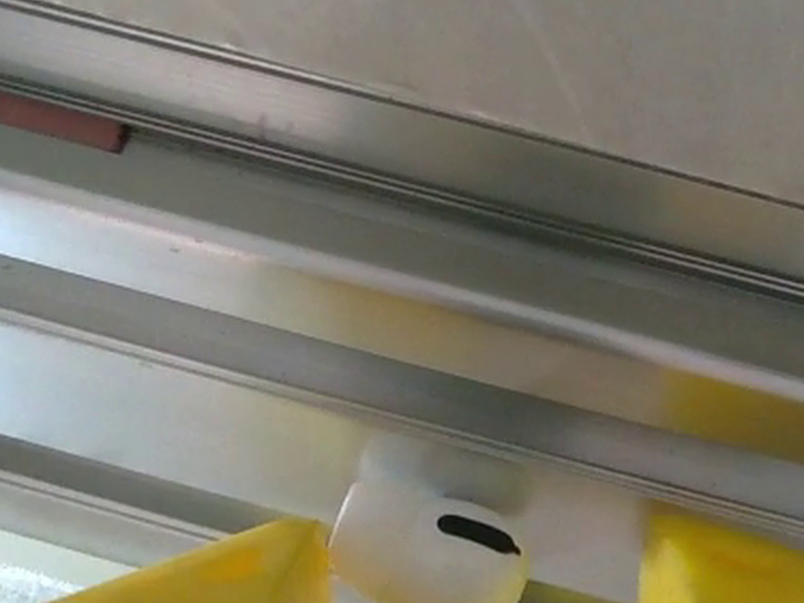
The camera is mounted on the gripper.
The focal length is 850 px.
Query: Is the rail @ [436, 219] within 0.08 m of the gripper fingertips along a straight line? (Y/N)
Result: Y
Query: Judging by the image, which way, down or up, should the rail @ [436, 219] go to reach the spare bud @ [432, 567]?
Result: down
